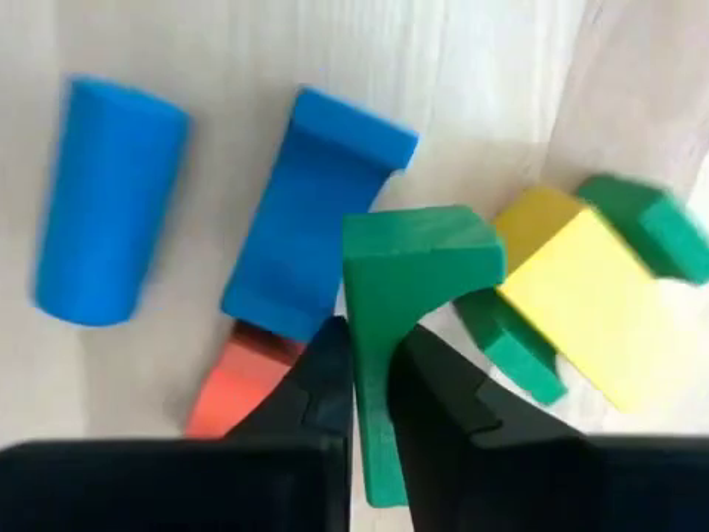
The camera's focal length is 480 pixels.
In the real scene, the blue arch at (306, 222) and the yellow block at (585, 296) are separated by 7 centimetres, point to point.
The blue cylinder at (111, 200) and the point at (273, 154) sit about 5 centimetres from each other.
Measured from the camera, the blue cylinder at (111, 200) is 11 centimetres away.
